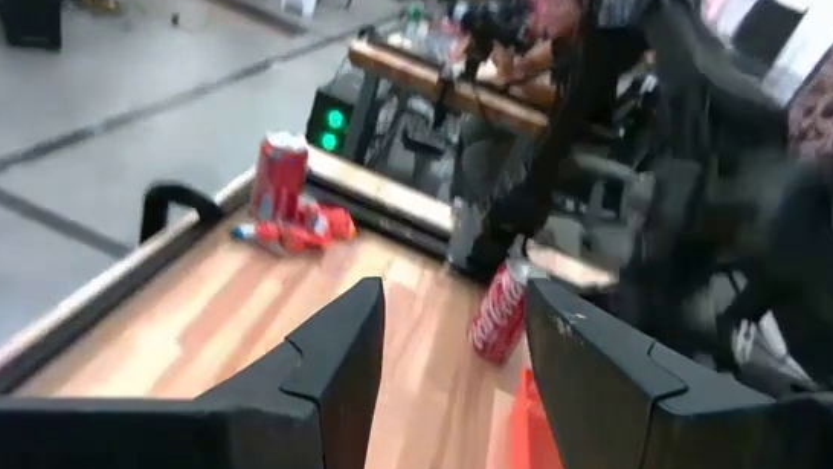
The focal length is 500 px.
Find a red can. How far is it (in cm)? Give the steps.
Pixel: (281, 165)
Opposite edges: (270, 220), (289, 134)
Apparent span = √((289 − 270)² + (220 − 134)²) = 88 px
Physical span ≈ 12.3 cm
Depth = focal length × physical span / apparent span = 500 × 12.3 / 88 = 69.9 cm
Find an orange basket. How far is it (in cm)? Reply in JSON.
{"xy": [531, 451], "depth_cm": 50.3}
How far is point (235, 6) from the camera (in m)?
4.684
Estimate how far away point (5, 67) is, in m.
2.482
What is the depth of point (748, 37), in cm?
406.7
